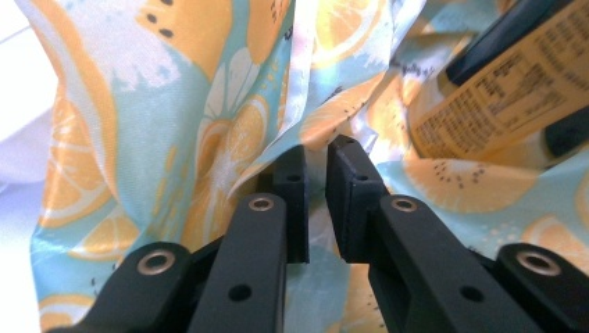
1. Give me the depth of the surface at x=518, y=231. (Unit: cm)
8.8
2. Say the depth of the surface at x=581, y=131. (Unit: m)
0.077
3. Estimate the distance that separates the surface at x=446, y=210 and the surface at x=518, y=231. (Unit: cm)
2.0
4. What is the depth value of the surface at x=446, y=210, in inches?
3.8
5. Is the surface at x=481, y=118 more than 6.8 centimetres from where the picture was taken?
Yes.
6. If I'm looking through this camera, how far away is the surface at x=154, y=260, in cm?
6.1
